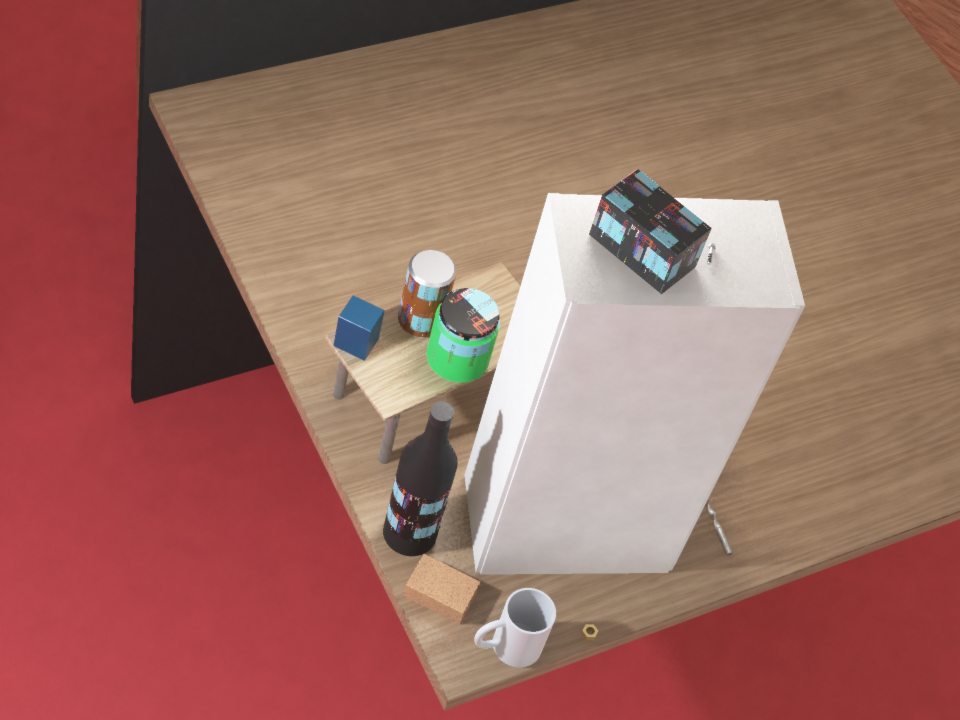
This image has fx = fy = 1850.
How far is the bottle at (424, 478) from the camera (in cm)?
241.2
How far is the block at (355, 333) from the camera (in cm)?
265.3
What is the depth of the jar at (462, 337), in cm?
259.8
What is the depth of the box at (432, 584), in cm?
250.5
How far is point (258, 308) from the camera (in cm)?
276.2
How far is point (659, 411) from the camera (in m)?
2.266
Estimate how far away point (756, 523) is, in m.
2.684
